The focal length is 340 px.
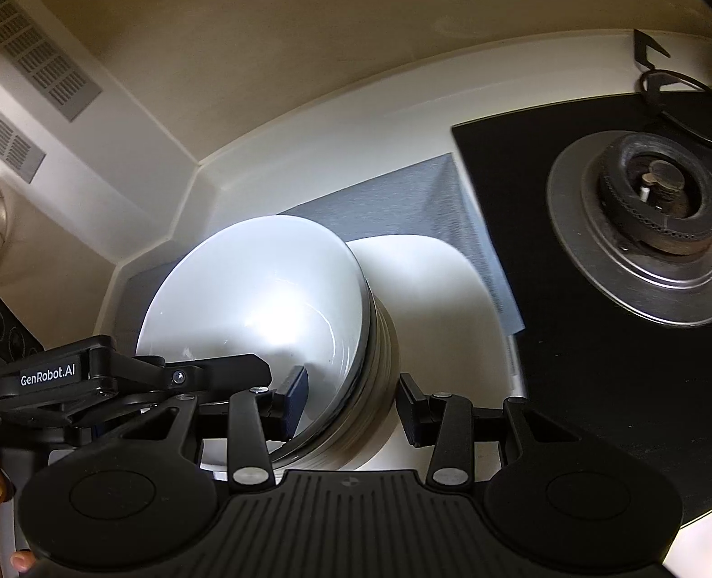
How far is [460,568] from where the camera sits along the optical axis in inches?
1.32

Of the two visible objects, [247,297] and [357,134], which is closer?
[247,297]

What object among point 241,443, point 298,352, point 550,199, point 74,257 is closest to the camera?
point 241,443

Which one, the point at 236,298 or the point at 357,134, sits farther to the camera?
the point at 357,134

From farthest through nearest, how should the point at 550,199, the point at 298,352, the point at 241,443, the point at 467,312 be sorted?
the point at 550,199, the point at 467,312, the point at 298,352, the point at 241,443

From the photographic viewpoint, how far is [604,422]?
0.525 ft

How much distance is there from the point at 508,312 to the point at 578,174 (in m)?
0.150

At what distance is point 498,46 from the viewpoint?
1.064 ft

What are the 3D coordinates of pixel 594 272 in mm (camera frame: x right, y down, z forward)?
(178, -13, 205)

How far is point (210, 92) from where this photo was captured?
1.272 feet

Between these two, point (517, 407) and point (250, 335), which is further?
point (250, 335)

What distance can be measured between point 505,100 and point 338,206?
24.9 centimetres

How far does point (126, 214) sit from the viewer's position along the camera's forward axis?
385 mm

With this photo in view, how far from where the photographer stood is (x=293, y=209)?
0.386 metres

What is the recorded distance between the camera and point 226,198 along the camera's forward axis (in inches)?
19.39

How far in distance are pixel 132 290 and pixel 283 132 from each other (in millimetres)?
325

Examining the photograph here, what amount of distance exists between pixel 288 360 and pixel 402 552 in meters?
0.141

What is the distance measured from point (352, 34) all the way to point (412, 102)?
0.123 m

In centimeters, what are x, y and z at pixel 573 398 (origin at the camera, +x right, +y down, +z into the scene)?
(14.2, 7.0, 17.8)

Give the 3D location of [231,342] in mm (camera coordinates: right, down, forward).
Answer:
(-70, 30, 179)

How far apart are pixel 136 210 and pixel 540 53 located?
58.5cm

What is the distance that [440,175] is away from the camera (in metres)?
0.313

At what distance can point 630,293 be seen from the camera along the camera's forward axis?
0.605ft
